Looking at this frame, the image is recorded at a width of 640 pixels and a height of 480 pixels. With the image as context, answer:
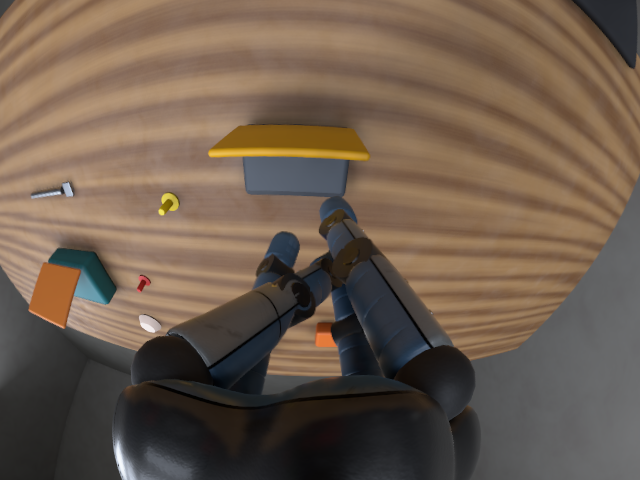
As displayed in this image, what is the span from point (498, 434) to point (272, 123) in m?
2.713

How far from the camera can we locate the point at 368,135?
0.216 meters

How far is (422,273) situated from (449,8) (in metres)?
0.331

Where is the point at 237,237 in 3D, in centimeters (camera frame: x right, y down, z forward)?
(-10.0, -0.3, 28.9)

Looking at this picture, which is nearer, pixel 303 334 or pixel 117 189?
pixel 117 189

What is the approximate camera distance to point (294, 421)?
2.5 centimetres

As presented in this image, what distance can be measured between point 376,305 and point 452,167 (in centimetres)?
23.5

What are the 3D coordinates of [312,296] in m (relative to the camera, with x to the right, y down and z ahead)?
(-0.003, 0.021, 0.090)

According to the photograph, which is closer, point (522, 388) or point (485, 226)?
point (485, 226)

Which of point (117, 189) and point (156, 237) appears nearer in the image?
point (117, 189)

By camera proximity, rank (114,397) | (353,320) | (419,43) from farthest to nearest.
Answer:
(114,397), (419,43), (353,320)

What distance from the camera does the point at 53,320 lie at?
0.205 meters

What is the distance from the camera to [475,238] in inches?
11.67

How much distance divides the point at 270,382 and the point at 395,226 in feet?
9.474

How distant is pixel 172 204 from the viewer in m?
0.249

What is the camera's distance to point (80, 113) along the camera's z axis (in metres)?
0.167

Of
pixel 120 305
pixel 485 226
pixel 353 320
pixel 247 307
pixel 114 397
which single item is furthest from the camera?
pixel 114 397

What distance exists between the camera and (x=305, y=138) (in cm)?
15.4

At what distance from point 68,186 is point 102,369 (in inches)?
213.73

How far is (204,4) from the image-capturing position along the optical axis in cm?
12.8

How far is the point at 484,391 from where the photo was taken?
170.1 cm

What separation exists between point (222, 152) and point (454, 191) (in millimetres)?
244

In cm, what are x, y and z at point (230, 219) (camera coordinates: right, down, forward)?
(-10.4, -2.4, 27.2)
